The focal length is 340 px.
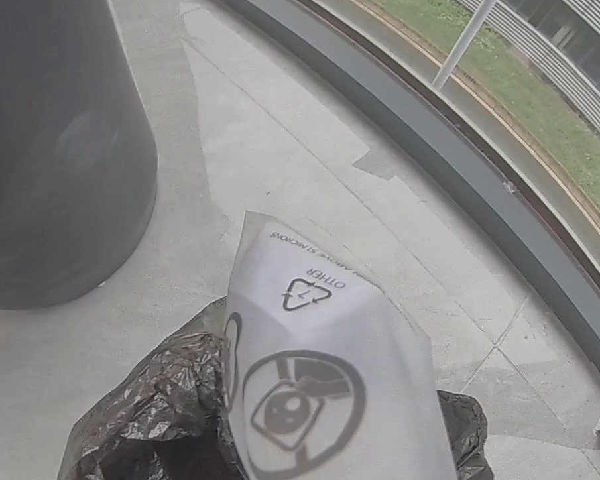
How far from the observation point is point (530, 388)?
42.0 cm

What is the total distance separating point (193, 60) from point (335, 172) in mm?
319

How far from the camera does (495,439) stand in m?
0.390

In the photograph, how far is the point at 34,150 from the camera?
0.645 feet

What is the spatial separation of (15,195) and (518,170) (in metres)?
0.610

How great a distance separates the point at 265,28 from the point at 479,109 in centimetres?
39.4

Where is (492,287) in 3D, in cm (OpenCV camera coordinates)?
(28.5, 6.5, 46.8)

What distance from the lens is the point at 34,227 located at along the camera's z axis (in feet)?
0.775

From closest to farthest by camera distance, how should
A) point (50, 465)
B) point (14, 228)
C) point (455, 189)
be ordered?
point (14, 228) → point (50, 465) → point (455, 189)

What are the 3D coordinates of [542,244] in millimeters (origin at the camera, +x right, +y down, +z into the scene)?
(364, -1, 455)

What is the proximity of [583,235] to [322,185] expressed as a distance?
41.9cm

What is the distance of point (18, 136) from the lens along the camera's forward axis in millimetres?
179

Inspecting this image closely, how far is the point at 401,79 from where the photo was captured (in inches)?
20.90

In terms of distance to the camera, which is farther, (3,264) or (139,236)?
(139,236)

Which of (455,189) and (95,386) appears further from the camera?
(455,189)

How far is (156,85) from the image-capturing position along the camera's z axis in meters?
0.525

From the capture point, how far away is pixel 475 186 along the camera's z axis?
47.3 centimetres

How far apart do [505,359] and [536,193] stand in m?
0.260

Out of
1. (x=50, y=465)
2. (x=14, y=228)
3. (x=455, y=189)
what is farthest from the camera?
(x=455, y=189)

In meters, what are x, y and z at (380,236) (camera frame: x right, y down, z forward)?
(0.111, -0.006, 0.473)

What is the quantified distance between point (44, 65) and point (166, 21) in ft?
1.739

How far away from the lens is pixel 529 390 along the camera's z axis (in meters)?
0.419

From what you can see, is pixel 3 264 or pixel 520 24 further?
pixel 520 24
